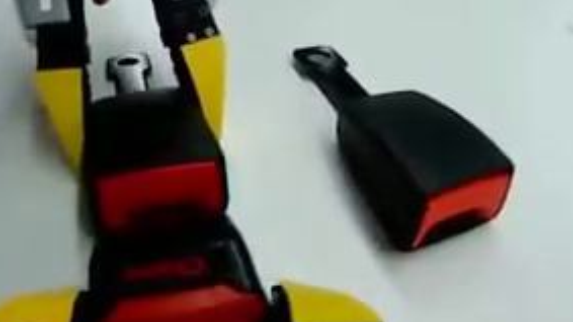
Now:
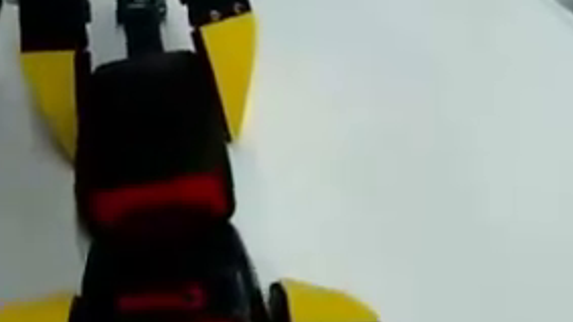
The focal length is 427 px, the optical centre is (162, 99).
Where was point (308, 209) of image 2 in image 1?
[521, 196]
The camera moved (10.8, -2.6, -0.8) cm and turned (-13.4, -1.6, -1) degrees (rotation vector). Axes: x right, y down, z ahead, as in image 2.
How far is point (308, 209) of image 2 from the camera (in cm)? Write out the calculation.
In image 1: (521, 196)
Lens distortion: too large to triangulate
Estimated depth ≈ 14.3 cm
